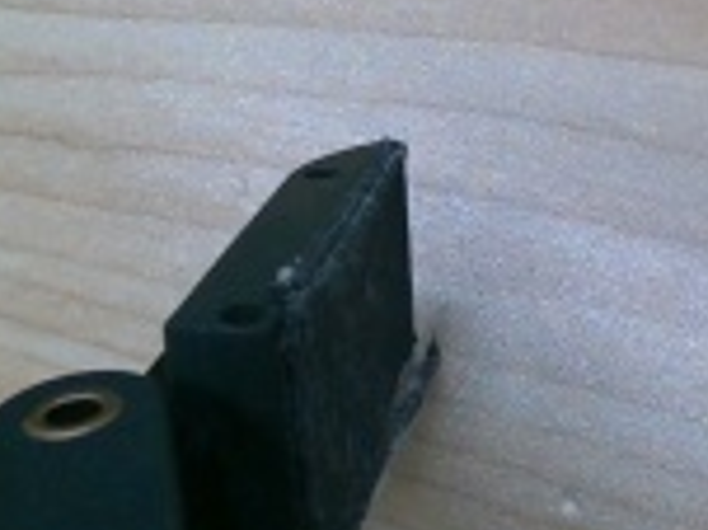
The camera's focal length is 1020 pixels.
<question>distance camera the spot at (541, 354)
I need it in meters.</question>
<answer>It's 0.104 meters away.</answer>
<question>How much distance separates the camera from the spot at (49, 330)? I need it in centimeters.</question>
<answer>Estimated at 11.8 centimeters.</answer>
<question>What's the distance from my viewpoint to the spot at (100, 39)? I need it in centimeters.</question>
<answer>Approximately 13.5 centimeters.</answer>
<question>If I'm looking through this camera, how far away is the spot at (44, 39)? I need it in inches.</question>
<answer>The spot at (44, 39) sits about 5.4 inches away.</answer>
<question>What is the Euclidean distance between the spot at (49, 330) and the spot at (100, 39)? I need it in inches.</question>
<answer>I get 1.5 inches.</answer>
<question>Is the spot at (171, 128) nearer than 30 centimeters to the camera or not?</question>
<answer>Yes</answer>
